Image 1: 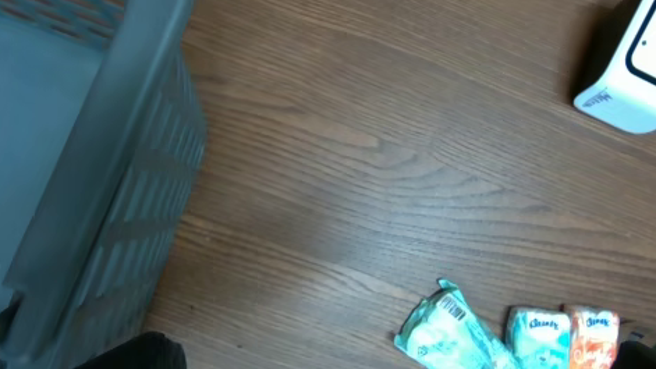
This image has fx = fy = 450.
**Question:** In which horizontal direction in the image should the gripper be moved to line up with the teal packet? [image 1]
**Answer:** right

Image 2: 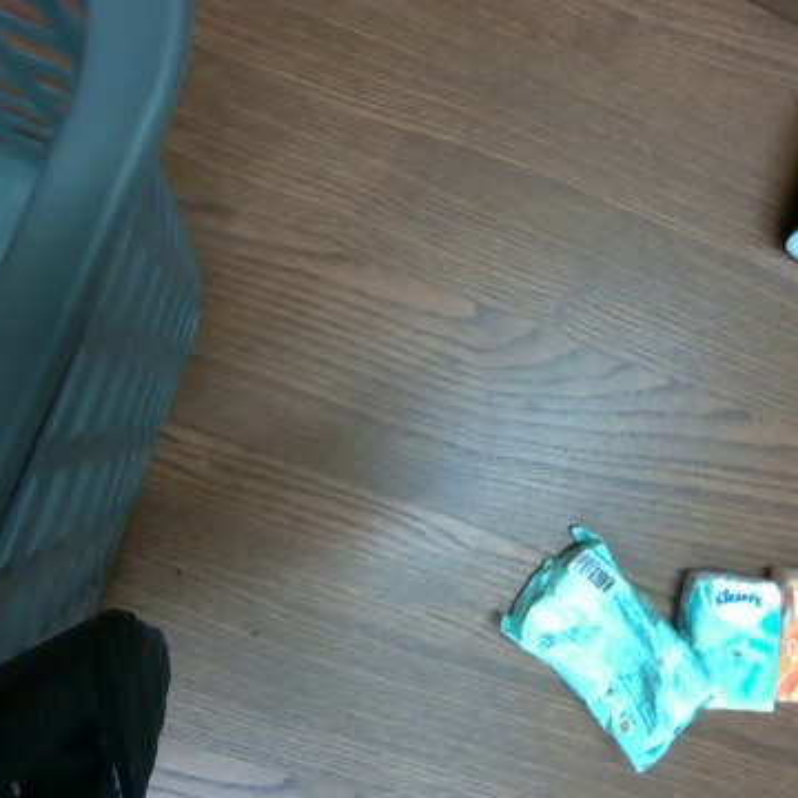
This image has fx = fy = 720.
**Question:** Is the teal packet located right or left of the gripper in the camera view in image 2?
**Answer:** right

